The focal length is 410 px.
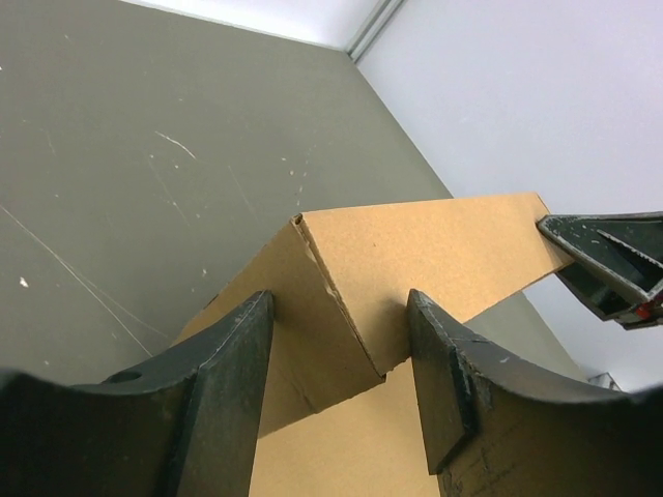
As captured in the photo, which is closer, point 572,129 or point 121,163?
point 121,163

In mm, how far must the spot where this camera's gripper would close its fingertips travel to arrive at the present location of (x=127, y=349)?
173

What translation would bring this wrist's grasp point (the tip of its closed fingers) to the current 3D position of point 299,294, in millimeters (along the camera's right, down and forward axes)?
(-14, -4, -11)

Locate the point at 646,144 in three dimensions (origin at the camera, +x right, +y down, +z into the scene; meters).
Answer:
(0.428, -0.145, 0.552)

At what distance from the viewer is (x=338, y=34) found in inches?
29.86

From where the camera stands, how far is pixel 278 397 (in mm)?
157

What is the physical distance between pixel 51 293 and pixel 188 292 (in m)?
0.084

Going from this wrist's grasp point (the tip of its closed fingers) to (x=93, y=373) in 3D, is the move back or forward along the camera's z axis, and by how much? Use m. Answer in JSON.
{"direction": "forward", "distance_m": 0.085}

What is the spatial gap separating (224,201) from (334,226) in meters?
0.249

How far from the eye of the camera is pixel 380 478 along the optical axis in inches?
11.96

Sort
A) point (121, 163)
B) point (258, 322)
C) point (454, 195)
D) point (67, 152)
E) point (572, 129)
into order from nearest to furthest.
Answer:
point (258, 322) → point (67, 152) → point (121, 163) → point (572, 129) → point (454, 195)

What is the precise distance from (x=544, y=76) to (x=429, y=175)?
0.737 feet

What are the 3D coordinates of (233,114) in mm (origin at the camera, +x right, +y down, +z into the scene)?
(-113, -148, 442)

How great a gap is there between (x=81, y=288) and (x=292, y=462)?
0.585 ft

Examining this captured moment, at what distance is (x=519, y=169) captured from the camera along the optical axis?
66.4 cm

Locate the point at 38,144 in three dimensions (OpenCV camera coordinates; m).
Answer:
(-0.216, -0.076, 0.290)

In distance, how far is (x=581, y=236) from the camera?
0.277 m

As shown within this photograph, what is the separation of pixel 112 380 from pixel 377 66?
819 mm

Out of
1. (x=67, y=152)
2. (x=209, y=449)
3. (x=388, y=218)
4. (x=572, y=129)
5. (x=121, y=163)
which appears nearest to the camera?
(x=209, y=449)

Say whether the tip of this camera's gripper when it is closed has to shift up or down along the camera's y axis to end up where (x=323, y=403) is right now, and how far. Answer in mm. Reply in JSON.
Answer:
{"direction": "down", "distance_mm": 35}

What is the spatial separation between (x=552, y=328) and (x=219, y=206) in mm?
611

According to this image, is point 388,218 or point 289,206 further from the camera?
point 289,206

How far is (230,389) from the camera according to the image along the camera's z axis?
92mm

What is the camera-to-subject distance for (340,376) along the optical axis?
5.30 inches

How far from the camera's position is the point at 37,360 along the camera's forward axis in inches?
8.76

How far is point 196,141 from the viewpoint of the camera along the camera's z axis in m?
0.387

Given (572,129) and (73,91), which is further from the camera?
(572,129)
